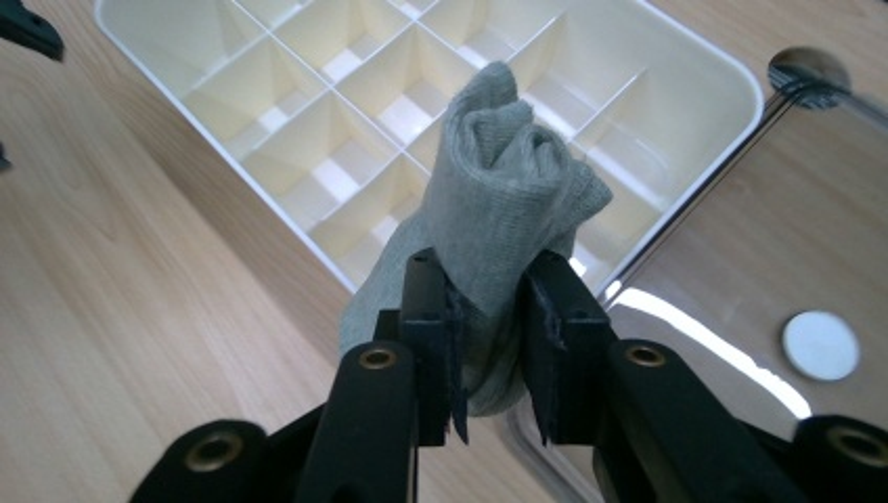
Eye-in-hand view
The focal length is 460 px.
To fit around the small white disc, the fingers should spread 38 millimetres.
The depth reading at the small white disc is 238 millimetres.
